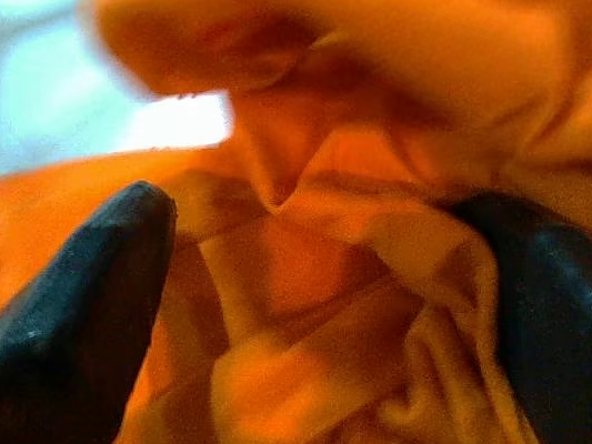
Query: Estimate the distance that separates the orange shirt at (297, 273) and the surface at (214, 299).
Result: Best guess: 2.0 centimetres.
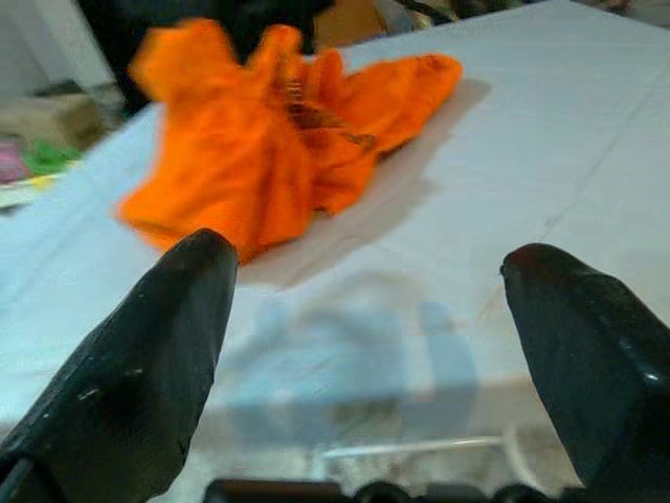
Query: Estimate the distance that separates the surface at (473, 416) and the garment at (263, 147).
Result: Best guess: 17.2 centimetres.
